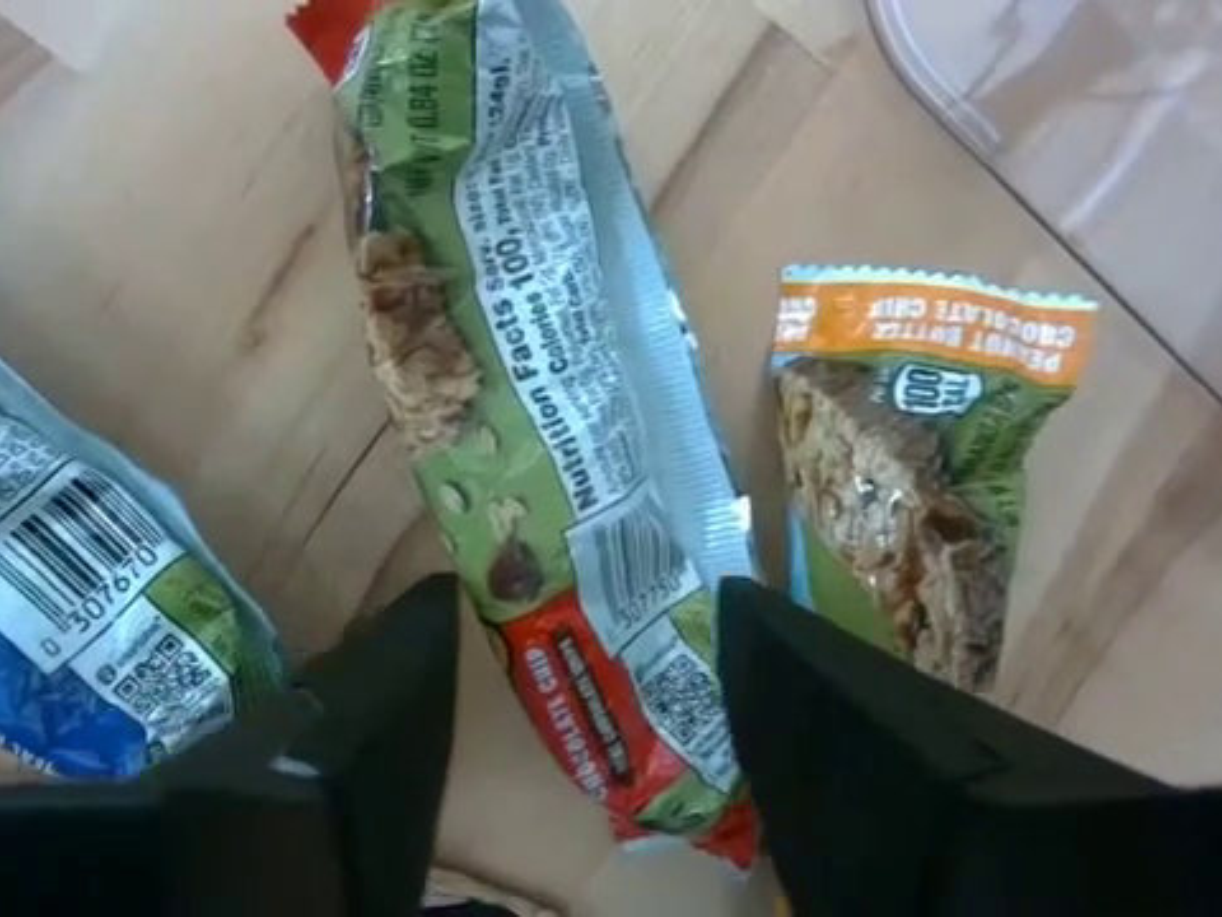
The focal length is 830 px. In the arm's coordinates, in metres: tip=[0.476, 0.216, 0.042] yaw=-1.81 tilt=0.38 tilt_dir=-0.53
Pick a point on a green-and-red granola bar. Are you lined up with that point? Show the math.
Green-and-red granola bar: pixel (546, 436)
Going straight down, the gripper lands at: (590, 610)
Error right in the image ≈ -0.007 m
Error up in the image ≈ 0.023 m
Image right, in the arm's axes = (cos(yaw), sin(yaw)) = (cos(-1.81), sin(-1.81)) = (-0.237, -0.972)
Image up, in the arm's axes = (-sin(yaw), cos(yaw)) = (0.972, -0.237)
Move = error right × image right + error up × image up = -0.007 × (-0.237, -0.972) + 0.023 × (0.972, -0.237) = (0.024, 0.001) m
New position = tip + move = (0.476, 0.216) + (0.024, 0.001) = (0.500, 0.217) m
Length of the move = √(0.024² + 0.001²) = 0.024 m
Lined up (within 0.02 m)? 0.024 ≥ 0.02, so no
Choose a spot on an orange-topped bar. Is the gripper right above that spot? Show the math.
Orange-topped bar: pixel (915, 472)
Going straight down, the gripper lands at: (590, 610)
Error right in the image ≈ 0.045 m
Error up in the image ≈ 0.018 m
Image right, in the arm's axes = (cos(yaw), sin(yaw)) = (cos(-1.81), sin(-1.81)) = (-0.237, -0.972)
Image up, in the arm's axes = (-sin(yaw), cos(yaw)) = (0.972, -0.237)
Move = error right × image right + error up × image up = 0.045 × (-0.237, -0.972) + 0.018 × (0.972, -0.237) = (0.007, -0.048) m
New position = tip + move = (0.476, 0.216) + (0.007, -0.048) = (0.483, 0.168) m
Length of the move = √(0.007² + (-0.048)²) = 0.049 m
Lined up (within 0.02 m)? 0.049 ≥ 0.02, so no
